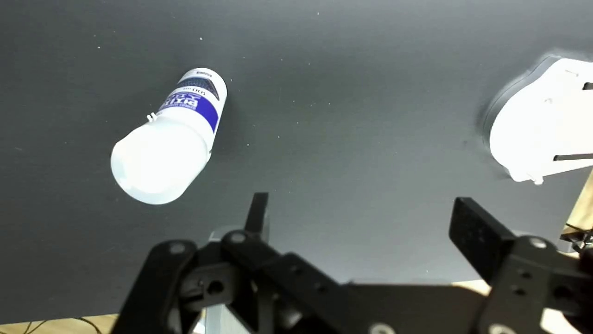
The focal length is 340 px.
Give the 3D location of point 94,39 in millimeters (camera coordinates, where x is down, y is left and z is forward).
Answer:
(-155, 245, 408)

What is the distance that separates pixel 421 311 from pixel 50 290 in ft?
2.385

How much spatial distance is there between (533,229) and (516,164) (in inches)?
7.85

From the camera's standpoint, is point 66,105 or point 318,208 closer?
point 66,105

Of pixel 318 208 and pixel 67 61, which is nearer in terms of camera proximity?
pixel 67 61

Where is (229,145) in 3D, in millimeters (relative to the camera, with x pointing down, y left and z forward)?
(-33, 101, 497)

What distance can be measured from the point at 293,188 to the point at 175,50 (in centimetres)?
26.0

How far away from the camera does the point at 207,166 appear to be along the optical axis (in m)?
0.511

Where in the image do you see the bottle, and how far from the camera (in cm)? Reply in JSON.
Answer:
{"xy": [190, 102], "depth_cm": 32.6}

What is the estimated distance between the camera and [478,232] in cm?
13.6

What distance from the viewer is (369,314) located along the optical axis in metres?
0.074

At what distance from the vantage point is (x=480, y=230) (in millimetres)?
135

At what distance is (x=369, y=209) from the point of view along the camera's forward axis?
581 millimetres

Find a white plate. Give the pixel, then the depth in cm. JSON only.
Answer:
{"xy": [547, 116], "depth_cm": 49.3}

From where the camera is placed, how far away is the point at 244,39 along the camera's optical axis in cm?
42.4

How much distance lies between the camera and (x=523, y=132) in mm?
504

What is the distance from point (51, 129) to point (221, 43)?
261 mm

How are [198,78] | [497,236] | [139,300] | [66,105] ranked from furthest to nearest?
[66,105] → [198,78] → [497,236] → [139,300]

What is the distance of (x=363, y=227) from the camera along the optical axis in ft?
1.968
